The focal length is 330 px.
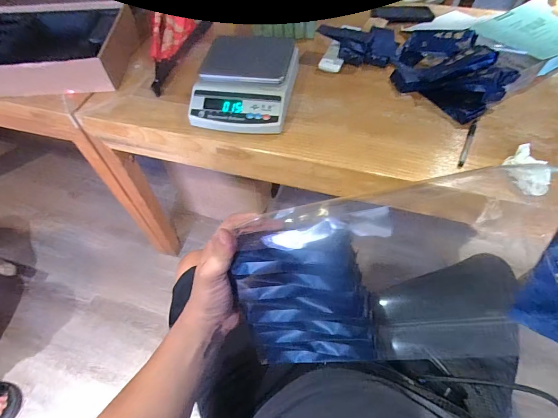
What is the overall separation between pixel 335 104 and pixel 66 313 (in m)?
1.177

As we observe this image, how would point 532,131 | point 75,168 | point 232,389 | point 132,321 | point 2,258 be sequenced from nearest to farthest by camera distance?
point 232,389 < point 532,131 < point 132,321 < point 2,258 < point 75,168

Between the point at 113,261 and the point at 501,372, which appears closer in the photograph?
the point at 501,372

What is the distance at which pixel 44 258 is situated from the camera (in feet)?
4.242

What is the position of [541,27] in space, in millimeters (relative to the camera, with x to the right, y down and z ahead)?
(624, -433, 779)

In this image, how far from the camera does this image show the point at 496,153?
610mm

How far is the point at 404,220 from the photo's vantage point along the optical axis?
131.2 cm

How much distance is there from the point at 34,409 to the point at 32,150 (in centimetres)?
120.3

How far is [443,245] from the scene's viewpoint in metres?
1.244

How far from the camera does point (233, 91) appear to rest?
655mm

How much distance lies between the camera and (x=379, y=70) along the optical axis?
766 mm

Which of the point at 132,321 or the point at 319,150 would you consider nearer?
the point at 319,150

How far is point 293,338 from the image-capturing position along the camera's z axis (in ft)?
1.197

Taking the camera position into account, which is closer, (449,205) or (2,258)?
(449,205)

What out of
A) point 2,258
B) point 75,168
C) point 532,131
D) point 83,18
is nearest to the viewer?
point 532,131

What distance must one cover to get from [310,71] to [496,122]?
41.0cm

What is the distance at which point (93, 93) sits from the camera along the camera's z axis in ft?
2.414

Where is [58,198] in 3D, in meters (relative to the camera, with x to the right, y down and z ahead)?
(-1.008, -0.048, 1.494)

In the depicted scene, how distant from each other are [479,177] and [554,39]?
0.454 meters

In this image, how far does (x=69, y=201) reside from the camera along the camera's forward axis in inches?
59.51

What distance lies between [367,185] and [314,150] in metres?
0.122

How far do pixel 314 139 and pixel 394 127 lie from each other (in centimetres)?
16.6

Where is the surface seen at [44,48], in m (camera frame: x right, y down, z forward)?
(-0.551, -0.378, 0.769)
